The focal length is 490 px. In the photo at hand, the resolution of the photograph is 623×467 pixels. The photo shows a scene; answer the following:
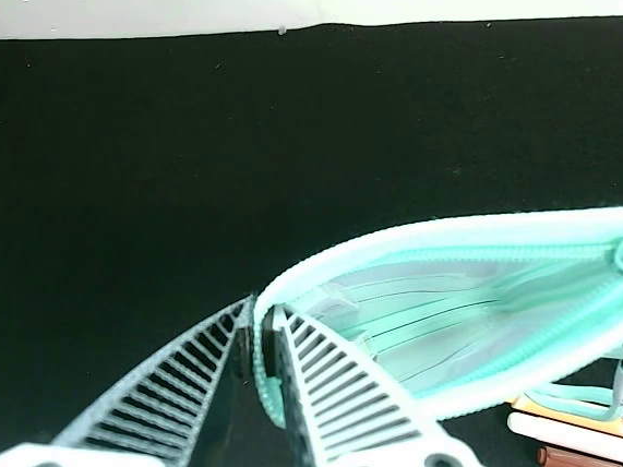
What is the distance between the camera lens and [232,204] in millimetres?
400

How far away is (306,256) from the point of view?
37.0 centimetres

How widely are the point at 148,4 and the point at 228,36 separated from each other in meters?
0.094

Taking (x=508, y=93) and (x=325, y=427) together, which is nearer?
(x=325, y=427)

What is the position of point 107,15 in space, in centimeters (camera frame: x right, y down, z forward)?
(-21.4, -22.8, 51.8)

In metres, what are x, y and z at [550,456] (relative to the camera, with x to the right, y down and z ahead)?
(0.138, 0.129, 0.287)

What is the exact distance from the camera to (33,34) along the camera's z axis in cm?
54.4

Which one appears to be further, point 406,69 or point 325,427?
point 406,69

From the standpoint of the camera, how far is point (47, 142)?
0.461 m

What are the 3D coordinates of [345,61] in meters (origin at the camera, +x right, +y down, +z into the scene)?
(0.030, -0.154, 0.446)

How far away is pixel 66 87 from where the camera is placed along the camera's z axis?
488 mm

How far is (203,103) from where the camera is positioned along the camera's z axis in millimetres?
452

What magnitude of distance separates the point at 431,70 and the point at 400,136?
73 mm

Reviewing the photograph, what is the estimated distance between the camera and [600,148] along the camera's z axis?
0.371 meters

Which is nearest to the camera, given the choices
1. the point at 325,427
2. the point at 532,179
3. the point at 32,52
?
the point at 325,427

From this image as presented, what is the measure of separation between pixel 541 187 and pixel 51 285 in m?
0.385

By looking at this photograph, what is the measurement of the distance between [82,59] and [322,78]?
0.252 metres

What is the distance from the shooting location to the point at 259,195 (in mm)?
399

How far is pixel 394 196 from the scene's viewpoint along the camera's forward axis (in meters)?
0.380

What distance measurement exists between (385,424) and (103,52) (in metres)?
0.516

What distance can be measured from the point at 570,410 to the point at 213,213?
0.927 feet

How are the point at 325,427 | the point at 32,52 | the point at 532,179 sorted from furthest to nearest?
the point at 32,52
the point at 532,179
the point at 325,427

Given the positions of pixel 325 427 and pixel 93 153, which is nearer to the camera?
pixel 325 427
